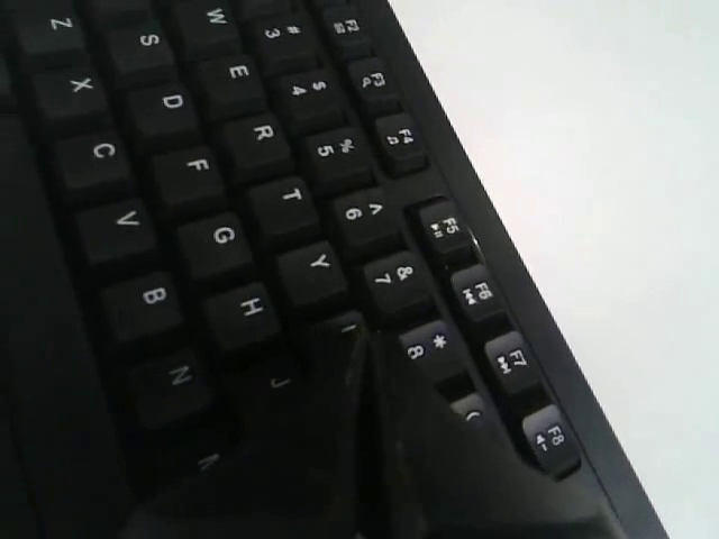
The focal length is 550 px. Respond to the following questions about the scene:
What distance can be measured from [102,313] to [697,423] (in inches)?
6.58

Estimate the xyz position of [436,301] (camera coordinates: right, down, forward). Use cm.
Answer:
(2.0, 1.4, 14.0)

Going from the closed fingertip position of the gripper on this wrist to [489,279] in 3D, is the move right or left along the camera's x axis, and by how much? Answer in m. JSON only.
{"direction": "right", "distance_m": 0.032}

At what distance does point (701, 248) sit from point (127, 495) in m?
0.187

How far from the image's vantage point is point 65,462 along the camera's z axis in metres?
0.108

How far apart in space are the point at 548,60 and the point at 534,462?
0.469 ft

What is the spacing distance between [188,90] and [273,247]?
0.154ft

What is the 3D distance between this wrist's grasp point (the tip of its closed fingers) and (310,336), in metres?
0.020

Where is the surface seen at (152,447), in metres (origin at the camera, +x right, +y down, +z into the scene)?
(-0.042, 0.041, 0.113)

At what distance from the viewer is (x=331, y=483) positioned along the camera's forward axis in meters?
0.061

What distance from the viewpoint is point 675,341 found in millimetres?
175

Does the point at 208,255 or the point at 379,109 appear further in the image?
the point at 379,109

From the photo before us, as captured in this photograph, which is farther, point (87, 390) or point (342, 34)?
point (342, 34)

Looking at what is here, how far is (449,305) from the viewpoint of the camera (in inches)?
5.49

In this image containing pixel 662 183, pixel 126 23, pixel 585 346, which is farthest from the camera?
pixel 662 183

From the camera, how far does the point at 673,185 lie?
0.197 meters

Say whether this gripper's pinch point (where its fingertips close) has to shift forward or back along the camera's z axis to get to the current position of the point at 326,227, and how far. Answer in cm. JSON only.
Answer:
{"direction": "forward", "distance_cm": 2.0}

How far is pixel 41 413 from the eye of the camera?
110 millimetres

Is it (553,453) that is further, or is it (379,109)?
(379,109)

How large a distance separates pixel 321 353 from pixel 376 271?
2.5 centimetres

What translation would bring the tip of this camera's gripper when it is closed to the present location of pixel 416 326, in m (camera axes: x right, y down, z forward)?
(0.012, -0.014, 0.015)

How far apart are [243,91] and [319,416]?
9.5 cm

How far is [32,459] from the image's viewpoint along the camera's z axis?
108 mm

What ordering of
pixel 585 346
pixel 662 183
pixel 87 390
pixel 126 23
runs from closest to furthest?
pixel 87 390 → pixel 126 23 → pixel 585 346 → pixel 662 183

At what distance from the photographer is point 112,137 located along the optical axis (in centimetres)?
13.3

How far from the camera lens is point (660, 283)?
181 mm

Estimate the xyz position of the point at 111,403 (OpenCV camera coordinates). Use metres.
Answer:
(-0.050, 0.032, 0.114)
